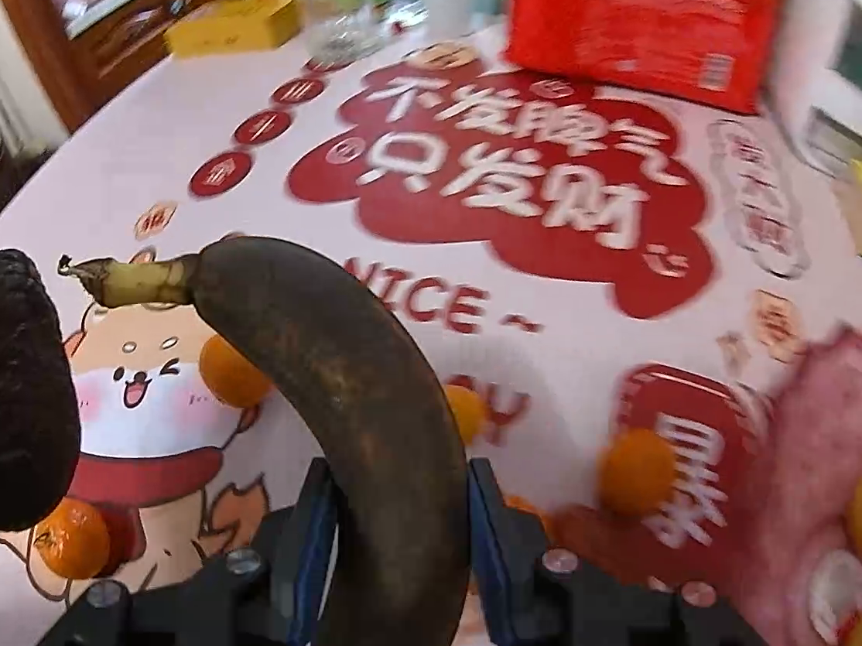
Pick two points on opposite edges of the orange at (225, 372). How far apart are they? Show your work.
Actual size ~ 3.9 cm
Opposite edges: (200, 351), (259, 402)
Apparent size = sqrt((259 - 200)**2 + (402 - 351)**2) = 78 px
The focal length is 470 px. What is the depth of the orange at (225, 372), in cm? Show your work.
Depth = focal length * actual size / apparent size = 470 * 3.9 / 78 = 23.5 cm
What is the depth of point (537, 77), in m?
0.40
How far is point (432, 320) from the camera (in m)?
0.26
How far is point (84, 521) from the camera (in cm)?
18.9
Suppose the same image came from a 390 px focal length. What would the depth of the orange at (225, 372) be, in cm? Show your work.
Depth = focal length * actual size / apparent size = 390 * 3.9 / 78 = 19.5 cm
